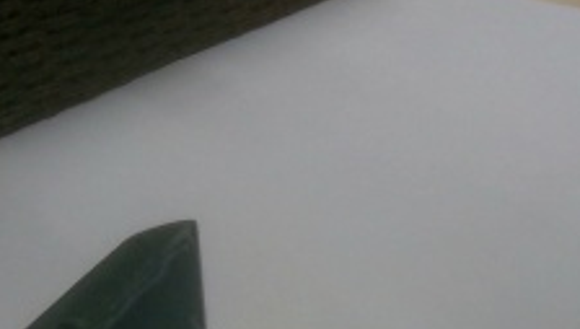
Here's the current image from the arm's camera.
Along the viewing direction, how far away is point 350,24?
approximately 45.4 centimetres
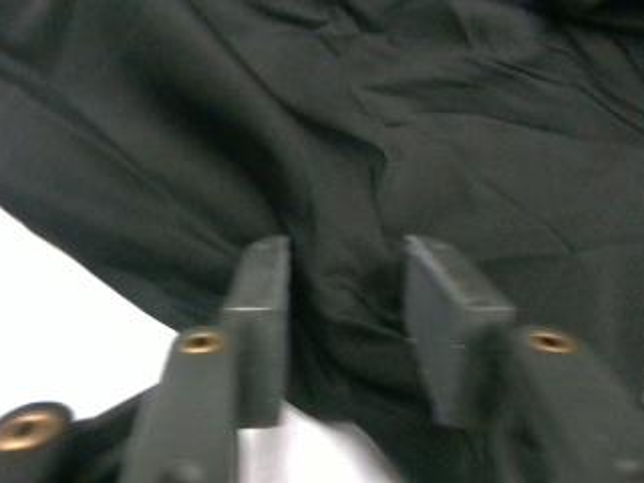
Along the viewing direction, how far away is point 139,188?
approximately 11.8 centimetres
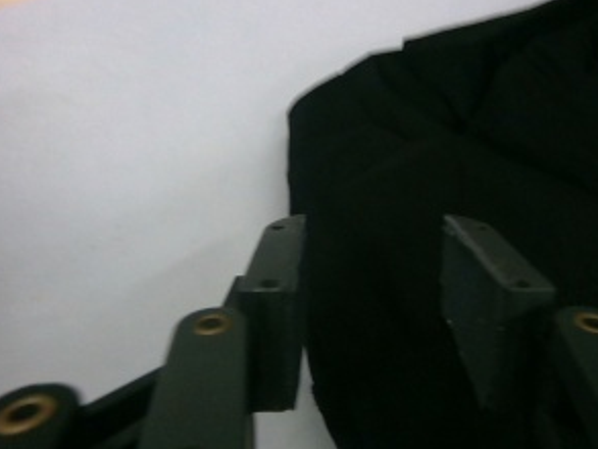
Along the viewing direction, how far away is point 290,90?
approximately 19.6 centimetres
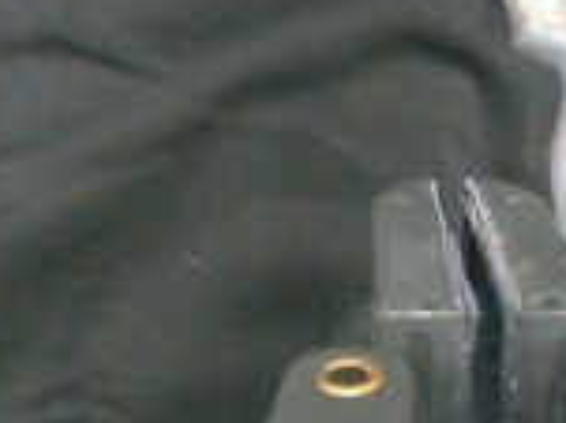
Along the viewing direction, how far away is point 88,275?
approximately 12.0 centimetres
